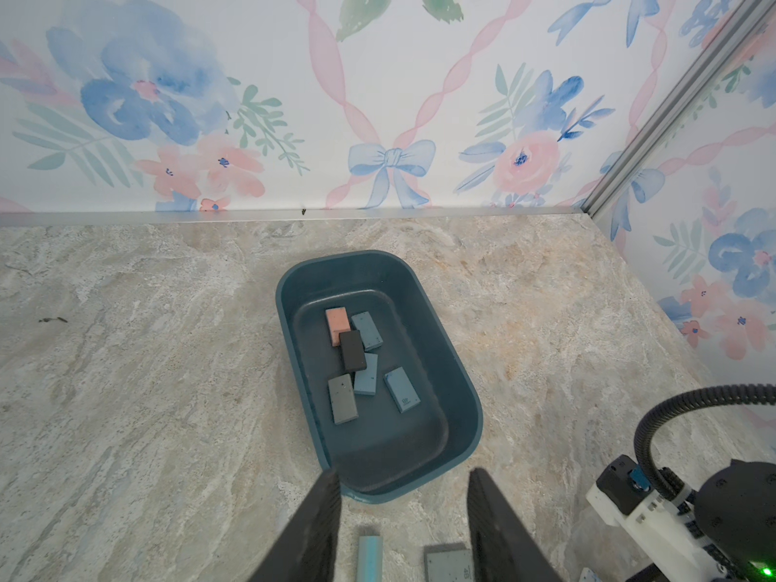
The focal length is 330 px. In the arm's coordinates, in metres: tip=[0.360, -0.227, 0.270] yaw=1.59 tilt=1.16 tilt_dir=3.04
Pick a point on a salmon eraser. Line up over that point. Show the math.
Salmon eraser: at (336, 316)
Spot straight below the gripper: (333, 544)
Gap right in the picture ≈ -0.026 m
Gap up in the picture ≈ 0.212 m
Picture right, in the arm's axes = (cos(yaw), sin(yaw)) = (cos(1.59), sin(1.59)) = (-0.019, 1.000)
Picture up, in the arm's axes = (-sin(yaw), cos(yaw)) = (-1.000, -0.019)
Move = gap right · picture right + gap up · picture up = -0.026 · (-0.019, 1.000) + 0.212 · (-1.000, -0.019) = (-0.212, -0.030) m
New position = tip + move = (0.360, -0.227) + (-0.212, -0.030) = (0.148, -0.257) m
Distance to move = √((-0.212)² + (-0.030)²) = 0.214 m
Lined up to begin with (within 0.02 m)? 0.214 ≥ 0.02, so no
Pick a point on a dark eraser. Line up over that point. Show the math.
Dark eraser: at (352, 348)
Spot straight below the gripper: (333, 544)
Gap right in the picture ≈ -0.003 m
Gap up in the picture ≈ 0.169 m
Picture right, in the arm's axes = (cos(yaw), sin(yaw)) = (cos(1.59), sin(1.59)) = (-0.019, 1.000)
Picture up, in the arm's axes = (-sin(yaw), cos(yaw)) = (-1.000, -0.019)
Move = gap right · picture right + gap up · picture up = -0.003 · (-0.019, 1.000) + 0.169 · (-1.000, -0.019) = (-0.169, -0.006) m
New position = tip + move = (0.360, -0.227) + (-0.169, -0.006) = (0.191, -0.233) m
Distance to move = √((-0.169)² + (-0.006)²) = 0.169 m
Lined up to begin with (within 0.02 m)? 0.169 ≥ 0.02, so no
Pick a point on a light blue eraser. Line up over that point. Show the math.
Light blue eraser: at (365, 377)
Spot straight below the gripper: (333, 544)
Gap right in the picture ≈ 0.016 m
Gap up in the picture ≈ 0.143 m
Picture right, in the arm's axes = (cos(yaw), sin(yaw)) = (cos(1.59), sin(1.59)) = (-0.019, 1.000)
Picture up, in the arm's axes = (-sin(yaw), cos(yaw)) = (-1.000, -0.019)
Move = gap right · picture right + gap up · picture up = 0.016 · (-0.019, 1.000) + 0.143 · (-1.000, -0.019) = (-0.143, 0.013) m
New position = tip + move = (0.360, -0.227) + (-0.143, 0.013) = (0.217, -0.214) m
Distance to move = √((-0.143)² + 0.013²) = 0.144 m
Lined up to begin with (within 0.02 m)? 0.144 ≥ 0.02, so no
